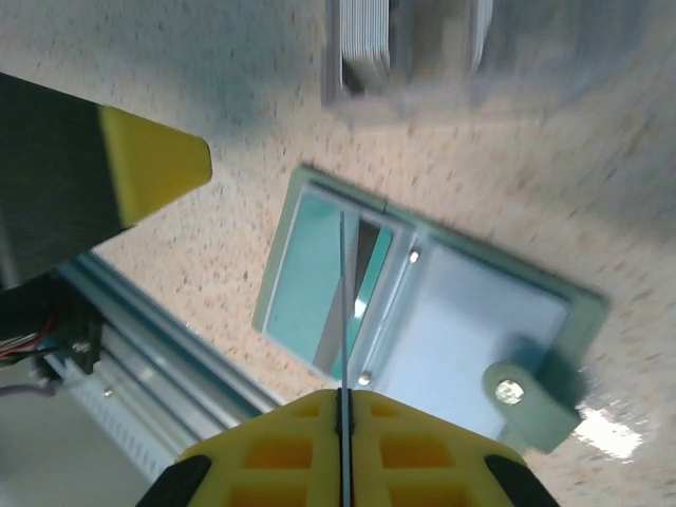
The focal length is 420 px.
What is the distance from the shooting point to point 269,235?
0.806 feet

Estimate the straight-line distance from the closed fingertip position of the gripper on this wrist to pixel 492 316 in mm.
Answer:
101

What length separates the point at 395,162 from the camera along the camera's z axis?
194mm

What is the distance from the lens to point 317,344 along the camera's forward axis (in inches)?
8.77

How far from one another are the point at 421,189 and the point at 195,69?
0.17 metres

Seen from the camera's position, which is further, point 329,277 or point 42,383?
point 42,383

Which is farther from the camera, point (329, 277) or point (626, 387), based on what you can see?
point (329, 277)

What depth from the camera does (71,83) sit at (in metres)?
0.35

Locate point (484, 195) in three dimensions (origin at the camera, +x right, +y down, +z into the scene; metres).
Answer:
(0.061, -0.026, 0.174)

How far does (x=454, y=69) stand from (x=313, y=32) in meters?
0.08

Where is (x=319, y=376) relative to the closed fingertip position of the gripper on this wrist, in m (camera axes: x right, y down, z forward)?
(-0.013, 0.034, 0.147)

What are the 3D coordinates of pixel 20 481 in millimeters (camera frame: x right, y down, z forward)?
(-341, 239, 439)

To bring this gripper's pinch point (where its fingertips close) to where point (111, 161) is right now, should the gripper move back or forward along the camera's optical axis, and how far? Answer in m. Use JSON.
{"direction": "forward", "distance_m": 0.024}

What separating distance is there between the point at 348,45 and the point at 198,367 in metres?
0.25

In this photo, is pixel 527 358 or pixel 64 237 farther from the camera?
pixel 527 358

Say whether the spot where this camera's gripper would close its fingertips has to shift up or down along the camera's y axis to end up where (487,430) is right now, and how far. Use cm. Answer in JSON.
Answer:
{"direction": "down", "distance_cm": 4.1}

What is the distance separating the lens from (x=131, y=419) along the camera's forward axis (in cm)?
36.9

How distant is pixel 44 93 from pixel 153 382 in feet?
0.93

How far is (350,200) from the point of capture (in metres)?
0.20

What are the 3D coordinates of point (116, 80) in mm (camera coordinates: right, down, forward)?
(-168, -134, 309)

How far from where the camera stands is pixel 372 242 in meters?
0.20

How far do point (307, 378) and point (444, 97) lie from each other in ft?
0.55

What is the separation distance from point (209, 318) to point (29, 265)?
178 mm

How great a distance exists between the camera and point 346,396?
0.275ft

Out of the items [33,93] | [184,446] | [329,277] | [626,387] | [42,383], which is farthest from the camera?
[42,383]

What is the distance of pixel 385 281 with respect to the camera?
198mm

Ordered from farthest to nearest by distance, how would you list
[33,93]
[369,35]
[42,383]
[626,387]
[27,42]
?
[42,383]
[27,42]
[626,387]
[369,35]
[33,93]
